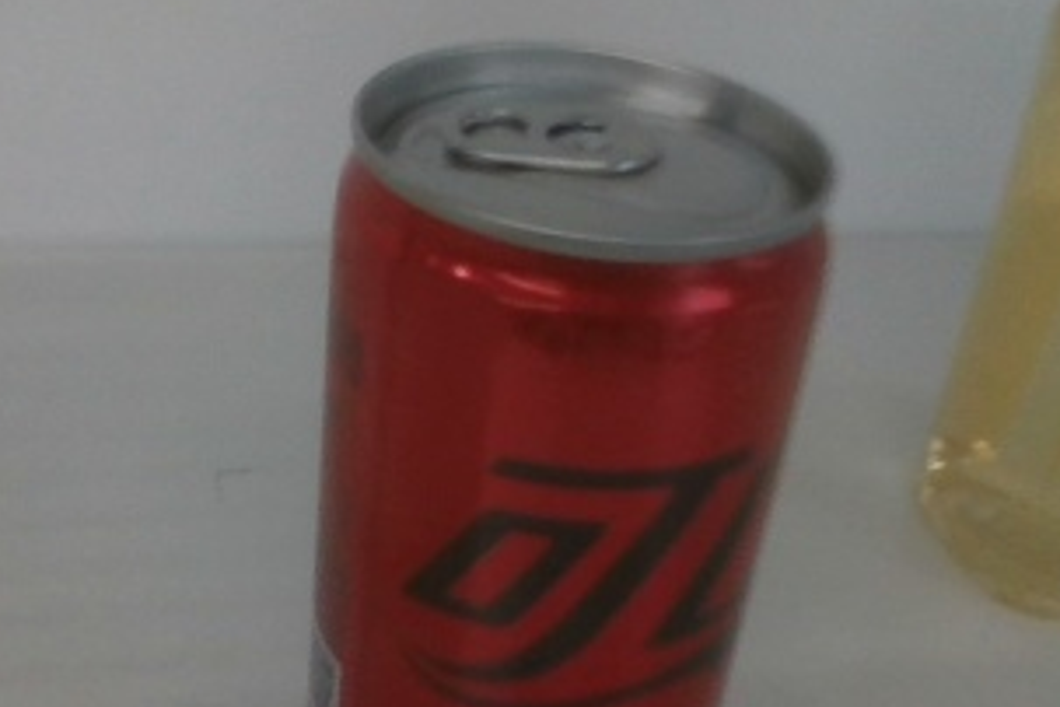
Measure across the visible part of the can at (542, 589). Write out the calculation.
True size ~ 5.2 cm
Edges: (320, 553), (738, 622)
Apparent size = sqrt((738 - 320)**2 + (622 - 553)**2) = 424 px
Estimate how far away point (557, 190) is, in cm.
16.8
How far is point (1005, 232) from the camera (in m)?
0.34
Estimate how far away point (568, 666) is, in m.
0.18
